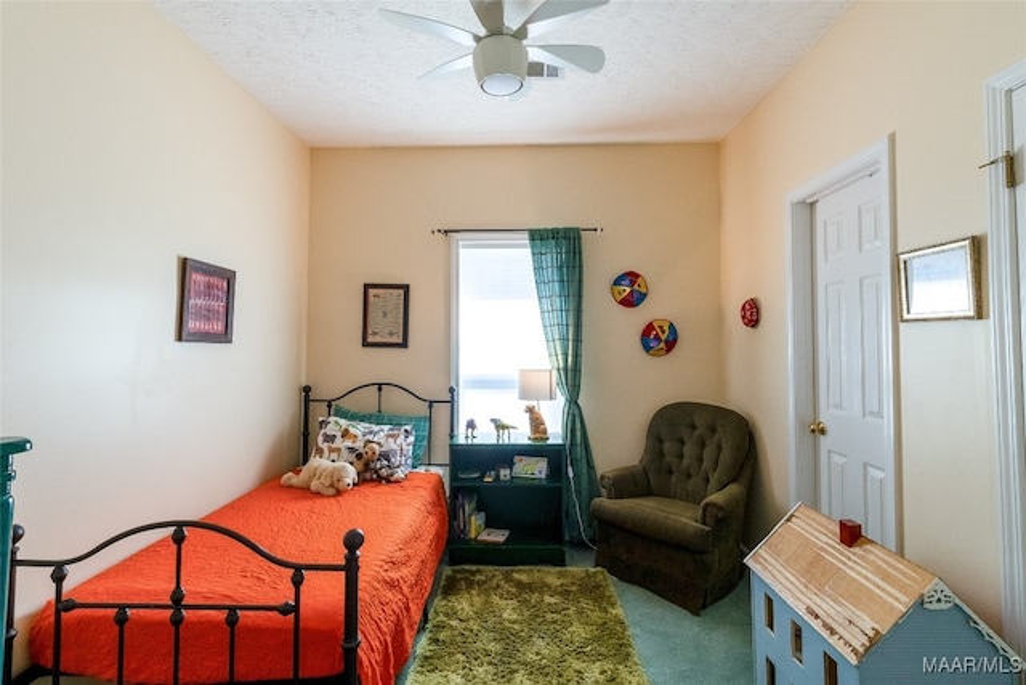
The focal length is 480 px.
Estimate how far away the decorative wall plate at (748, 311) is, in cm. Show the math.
Edge pixels: (750, 297), (750, 328)
True size ≈ 19.7 cm
Size in pixels = 328 − 297 = 31 px
Distance from the camera = focal length × true size / size in pixels = 480 × 19.7 / 31 = 305.0 cm
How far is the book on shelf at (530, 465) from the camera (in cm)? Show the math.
Edge pixels: (512, 466), (548, 469)
True size ≈ 24.3 cm
Size in pixels = √((548 − 512)² + (469 − 466)²) = 36 px
Distance from the camera = focal length × true size / size in pixels = 480 × 24.3 / 36 = 324.0 cm
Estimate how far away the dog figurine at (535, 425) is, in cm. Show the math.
Edge pixels: (533, 404), (539, 441)
True size ≈ 25.7 cm
Size in pixels = √((539 − 533)² + (441 − 404)²) = 37 px
Distance from the camera = focal length × true size / size in pixels = 480 × 25.7 / 37 = 333.4 cm
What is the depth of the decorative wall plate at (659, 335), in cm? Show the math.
Edge pixels: (639, 338), (678, 338)
True size ≈ 28.1 cm
Size in pixels = 678 − 639 = 39 px
Distance from the camera = focal length × true size / size in pixels = 480 × 28.1 / 39 = 345.8 cm
